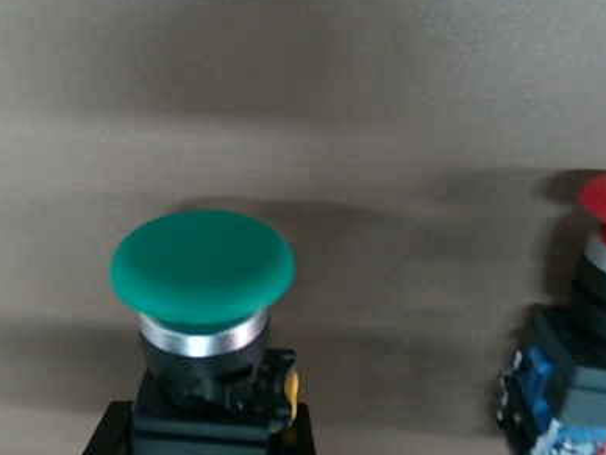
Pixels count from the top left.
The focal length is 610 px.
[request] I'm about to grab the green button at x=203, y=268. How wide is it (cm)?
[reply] Roughly 3.8 centimetres.
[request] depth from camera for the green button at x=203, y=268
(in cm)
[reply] Roughly 12.4 centimetres.
